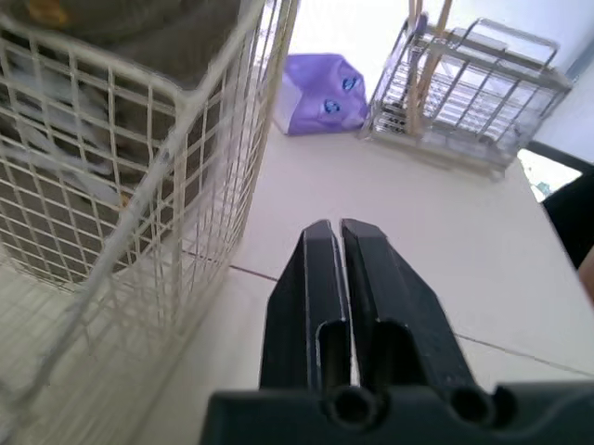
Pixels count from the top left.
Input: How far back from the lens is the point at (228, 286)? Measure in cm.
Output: 27.5 centimetres
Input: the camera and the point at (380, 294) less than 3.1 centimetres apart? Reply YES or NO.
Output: NO
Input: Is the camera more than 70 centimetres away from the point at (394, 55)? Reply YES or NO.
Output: NO
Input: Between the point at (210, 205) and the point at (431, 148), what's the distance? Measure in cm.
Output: 39.7 centimetres
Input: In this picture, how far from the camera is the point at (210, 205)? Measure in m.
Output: 0.151 metres
